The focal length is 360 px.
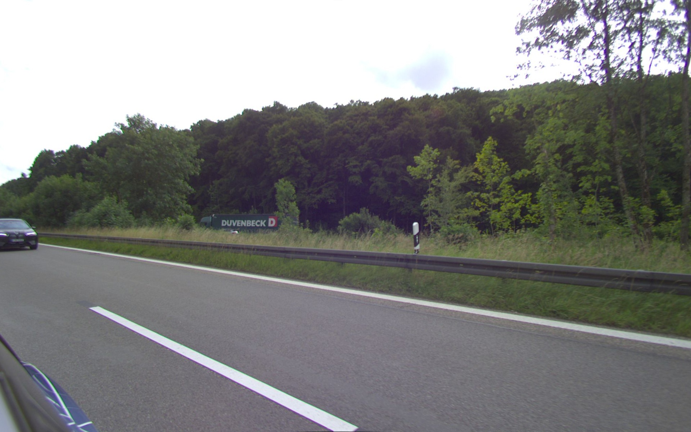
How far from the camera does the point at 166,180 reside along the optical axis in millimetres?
36886

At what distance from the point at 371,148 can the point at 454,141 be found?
16.8 m

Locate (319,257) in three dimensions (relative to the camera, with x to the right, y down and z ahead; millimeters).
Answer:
(-526, 1086, 9322)

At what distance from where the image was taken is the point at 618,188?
18148mm

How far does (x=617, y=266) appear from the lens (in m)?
6.33

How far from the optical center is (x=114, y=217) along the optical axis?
28067mm

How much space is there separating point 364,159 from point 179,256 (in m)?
63.1

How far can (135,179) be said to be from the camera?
35.9 meters

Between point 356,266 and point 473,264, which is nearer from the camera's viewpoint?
point 473,264

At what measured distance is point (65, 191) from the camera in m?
36.0

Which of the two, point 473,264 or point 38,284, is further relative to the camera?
point 38,284

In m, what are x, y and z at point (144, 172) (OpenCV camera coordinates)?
(-18.76, -3.94, 34.42)

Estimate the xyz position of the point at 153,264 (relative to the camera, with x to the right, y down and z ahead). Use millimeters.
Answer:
(-6733, 1733, 12960)

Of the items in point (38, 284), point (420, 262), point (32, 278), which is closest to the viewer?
point (420, 262)

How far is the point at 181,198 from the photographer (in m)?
38.2

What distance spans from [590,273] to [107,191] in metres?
41.7

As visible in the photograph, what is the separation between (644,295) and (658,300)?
1.11 ft

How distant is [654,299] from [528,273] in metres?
1.64

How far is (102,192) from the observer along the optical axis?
120 ft

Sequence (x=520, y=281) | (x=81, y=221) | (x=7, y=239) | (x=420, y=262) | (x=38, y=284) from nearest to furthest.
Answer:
(x=520, y=281) → (x=420, y=262) → (x=38, y=284) → (x=7, y=239) → (x=81, y=221)

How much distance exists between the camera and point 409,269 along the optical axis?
792 centimetres

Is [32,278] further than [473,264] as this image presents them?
Yes

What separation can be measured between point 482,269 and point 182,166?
3414cm
